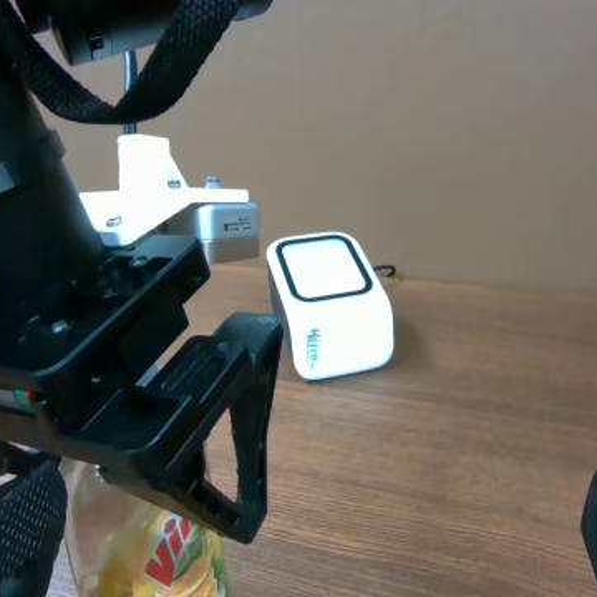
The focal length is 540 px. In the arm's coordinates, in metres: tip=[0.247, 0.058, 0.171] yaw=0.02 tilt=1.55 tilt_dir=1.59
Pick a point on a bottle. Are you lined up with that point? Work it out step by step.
Bottle: pixel (143, 553)
Where the gripper would land, going straight down: below the picture
Offset right in the picture ≈ -0.065 m
Offset up in the picture ≈ 0.058 m
Picture right, in the arm's axes = (cos(yaw), sin(yaw)) = (cos(0.02), sin(0.02)) = (1.000, 0.020)
Picture up, in the arm's axes = (-sin(yaw), cos(yaw)) = (-0.020, 1.000)
Move = offset right · picture right + offset up · picture up = -0.065 · (1.000, 0.020) + 0.058 · (-0.020, 1.000) = (-0.066, 0.057) m
Goal = tip + move = (0.247, 0.058) + (-0.066, 0.057) = (0.181, 0.115) m
Length of the move = √((-0.066)² + 0.057²) = 0.087 m
Lined up (within 0.02 m)? 0.087 ≥ 0.02, so no
